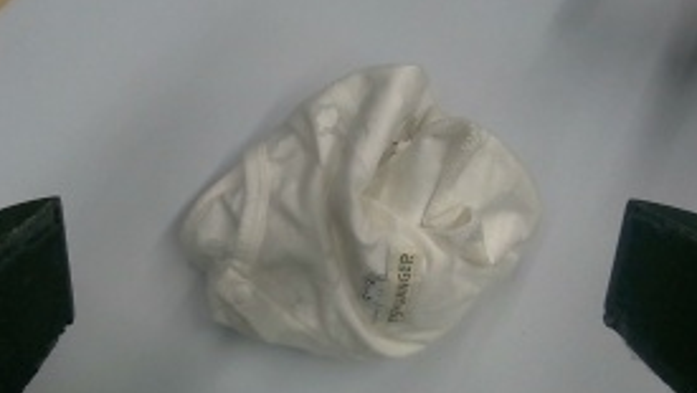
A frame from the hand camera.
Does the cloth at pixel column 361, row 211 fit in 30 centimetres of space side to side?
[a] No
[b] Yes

b

